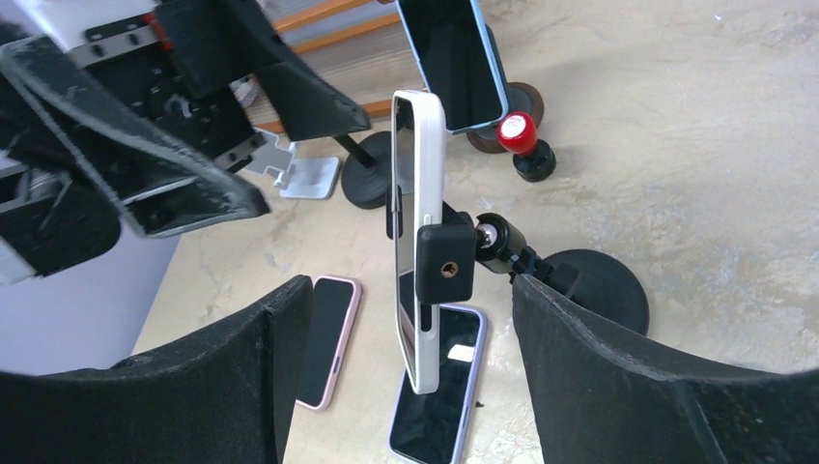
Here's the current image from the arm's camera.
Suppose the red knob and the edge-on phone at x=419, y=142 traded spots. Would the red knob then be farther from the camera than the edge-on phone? No.
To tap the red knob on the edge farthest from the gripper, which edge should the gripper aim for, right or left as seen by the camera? Right.
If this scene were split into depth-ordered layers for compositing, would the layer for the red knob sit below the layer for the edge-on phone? Yes.
